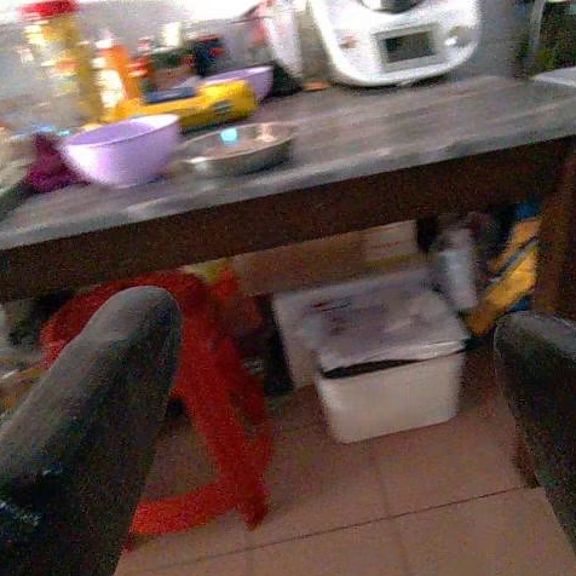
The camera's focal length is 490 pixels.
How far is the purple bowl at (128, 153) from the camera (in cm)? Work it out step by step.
Physical size ≈ 13.0 cm
Edge pixels: (72, 167), (181, 140)
Apparent size = sqrt((181 - 72)^2 + (167 - 140)^2) = 112 px
Depth = focal length * physical size / apparent size = 490 * 13.0 / 112 = 56.9 cm
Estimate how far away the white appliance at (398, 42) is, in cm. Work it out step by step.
Physical size ≈ 27.2 cm
Edge pixels: (322, 42), (477, 42)
Apparent size = 477 - 322 = 155 px
Depth = focal length * physical size / apparent size = 490 * 27.2 / 155 = 86.0 cm
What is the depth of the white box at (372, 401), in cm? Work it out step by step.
Physical size ≈ 28.9 cm
Edge pixels: (324, 409), (458, 389)
Apparent size = sqrt((458 - 324)^2 + (409 - 389)^2) = 135 px
Depth = focal length * physical size / apparent size = 490 * 28.9 / 135 = 104.9 cm
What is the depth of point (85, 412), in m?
0.064
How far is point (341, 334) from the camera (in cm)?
100.7
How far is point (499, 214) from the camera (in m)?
1.089
